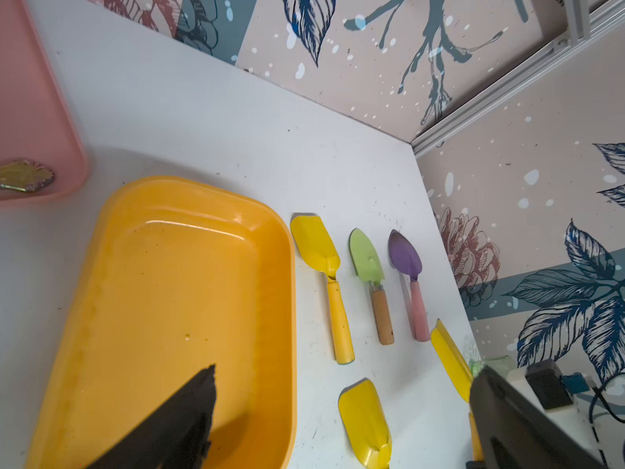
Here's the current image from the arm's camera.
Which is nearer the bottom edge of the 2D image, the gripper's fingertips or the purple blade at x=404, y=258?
the gripper's fingertips
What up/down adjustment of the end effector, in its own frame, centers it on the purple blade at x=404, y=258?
down: 19.8 centimetres
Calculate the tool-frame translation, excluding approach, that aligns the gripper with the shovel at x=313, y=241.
left: 4.7 centimetres, down: 9.6 centimetres
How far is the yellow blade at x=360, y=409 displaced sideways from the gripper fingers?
right: 1.8 centimetres
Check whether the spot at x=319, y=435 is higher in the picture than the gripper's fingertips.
no
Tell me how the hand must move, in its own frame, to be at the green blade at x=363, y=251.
right: 2.9 centimetres, down: 15.4 centimetres, forward: 33.5 centimetres
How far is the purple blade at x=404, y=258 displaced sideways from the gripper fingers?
right: 11.6 centimetres
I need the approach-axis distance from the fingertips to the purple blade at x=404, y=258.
38.2 centimetres
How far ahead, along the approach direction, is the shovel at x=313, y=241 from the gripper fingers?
26.4 centimetres
